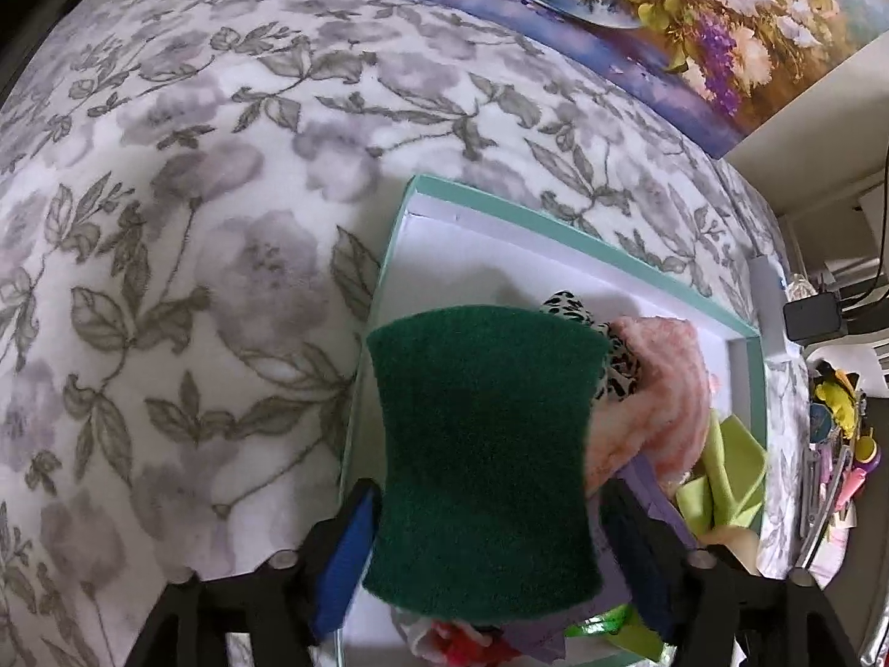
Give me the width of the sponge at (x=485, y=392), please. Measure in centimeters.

Roughly 5.7 centimetres.

